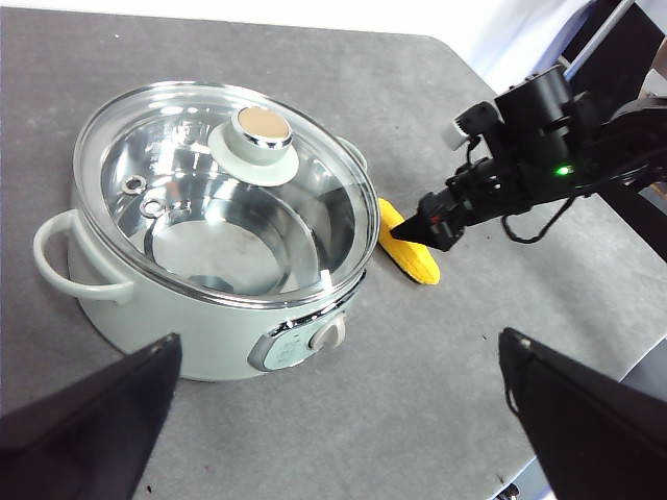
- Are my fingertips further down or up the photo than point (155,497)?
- Up.
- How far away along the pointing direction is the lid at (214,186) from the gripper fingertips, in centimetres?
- About 33.9 cm.
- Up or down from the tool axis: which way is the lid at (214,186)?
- Down.
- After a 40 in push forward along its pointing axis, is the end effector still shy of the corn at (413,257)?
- No.
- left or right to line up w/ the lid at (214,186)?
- Left.
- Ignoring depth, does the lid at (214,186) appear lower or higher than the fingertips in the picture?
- Higher.
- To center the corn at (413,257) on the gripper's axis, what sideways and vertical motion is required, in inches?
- Right 3.4 in; down 5.3 in.
